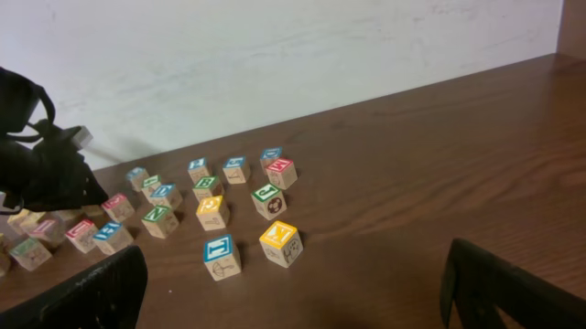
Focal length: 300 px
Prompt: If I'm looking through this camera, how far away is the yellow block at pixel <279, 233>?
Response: The depth is 0.301 metres.

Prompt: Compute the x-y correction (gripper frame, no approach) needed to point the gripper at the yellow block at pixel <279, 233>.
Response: The in-plane displacement from the gripper axis to the yellow block at pixel <279, 233> amounts to 0.012 metres left and 0.119 metres down.

